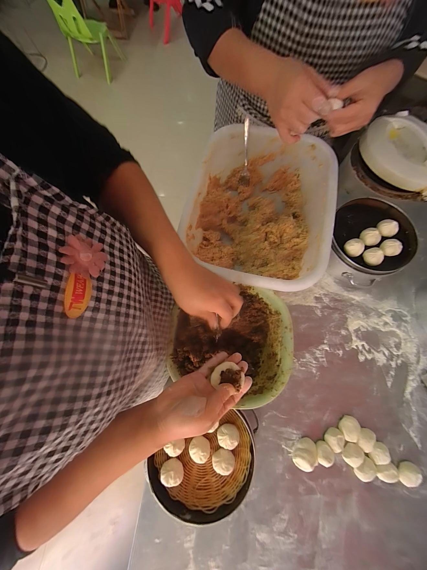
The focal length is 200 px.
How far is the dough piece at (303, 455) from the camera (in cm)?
39.0
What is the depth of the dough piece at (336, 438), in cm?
40.2
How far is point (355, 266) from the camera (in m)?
0.436
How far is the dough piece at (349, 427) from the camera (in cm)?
40.7
